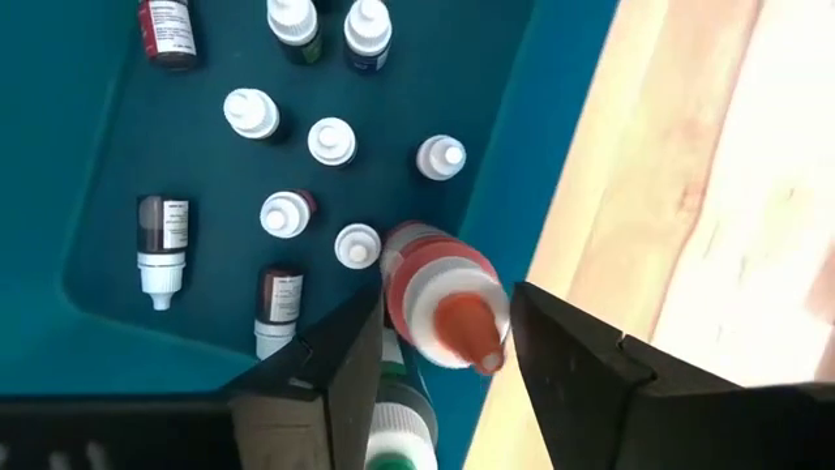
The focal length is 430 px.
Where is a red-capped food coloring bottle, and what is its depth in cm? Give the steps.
Pixel: (175, 41)
Edge pixels: (142, 38), (192, 30)
Span in the image = √((192 − 142)² + (38 − 30)²) = 51 px
True span ≈ 1.9 cm
Depth = focal length × true span ÷ span in the image = 430 × 1.9 ÷ 51 = 16.0 cm
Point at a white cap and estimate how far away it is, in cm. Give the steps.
Pixel: (251, 110)
Edge pixels: (225, 114), (278, 114)
Span in the image = 278 − 225 = 53 px
True span ≈ 1.8 cm
Depth = focal length × true span ÷ span in the image = 430 × 1.8 ÷ 53 = 14.6 cm
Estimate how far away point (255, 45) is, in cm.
18.5
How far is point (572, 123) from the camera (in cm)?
14.3
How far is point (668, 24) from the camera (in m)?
0.21
